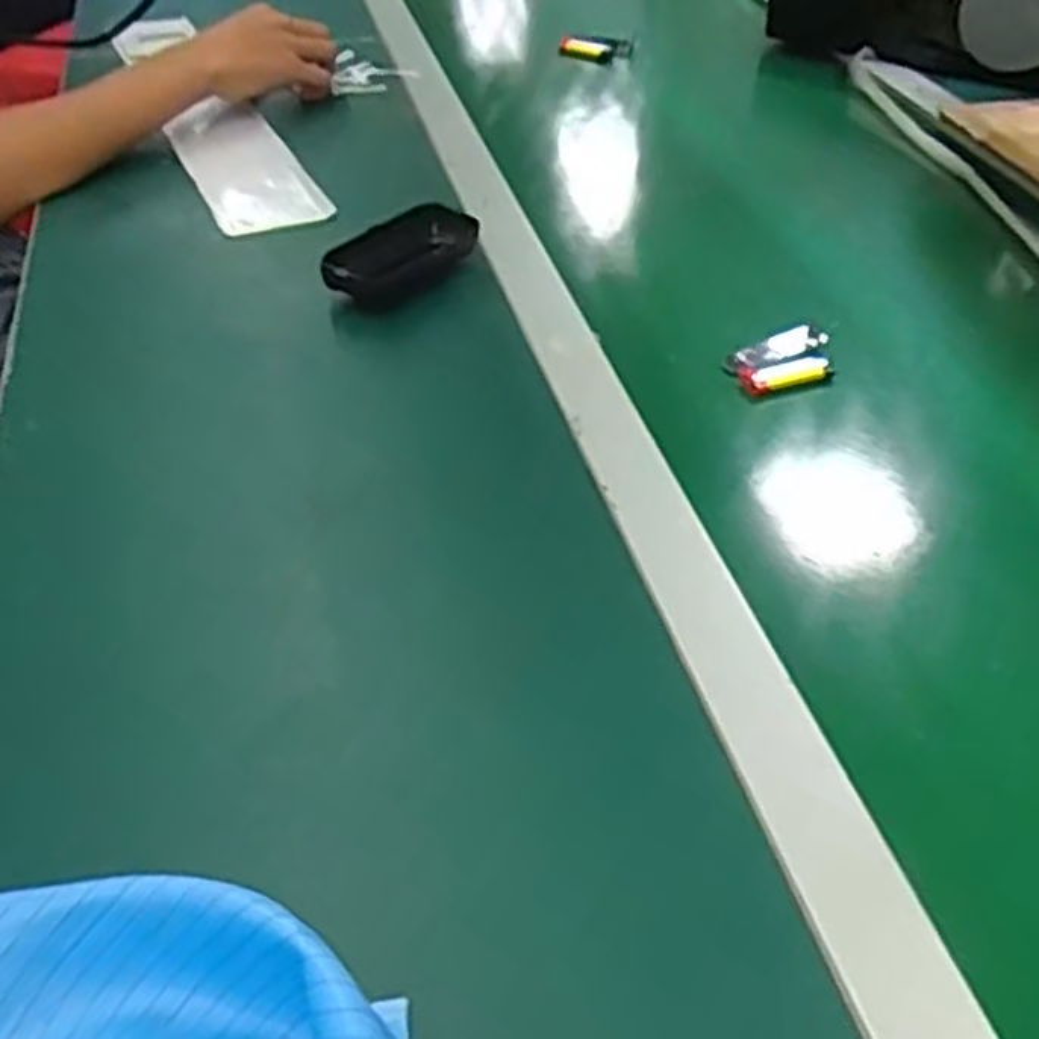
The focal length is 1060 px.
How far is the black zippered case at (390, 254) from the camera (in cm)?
68.3
